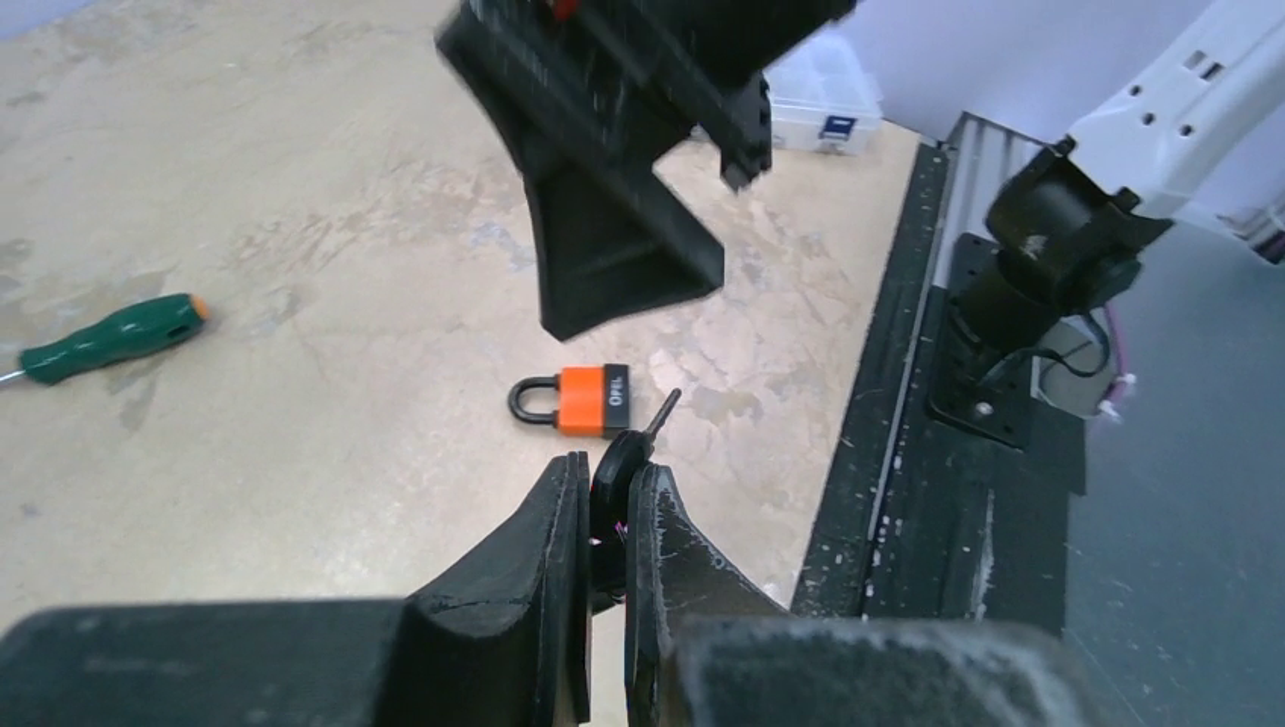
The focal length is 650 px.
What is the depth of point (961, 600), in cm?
36.7
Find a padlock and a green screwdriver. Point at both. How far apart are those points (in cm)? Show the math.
Padlock: at (591, 415), depth ≈ 38.1 cm
Green screwdriver: at (158, 321), depth ≈ 36.4 cm
Offset in the image plane ≈ 25.0 cm
Depth offset = 38.1 − 36.4 = 1.7 cm
Total distance = √(offset in the image plane² + depth offset²) = √(25.0² + 1.7²) = 25.1 cm
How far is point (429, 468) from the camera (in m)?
0.37
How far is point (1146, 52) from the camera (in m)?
0.57
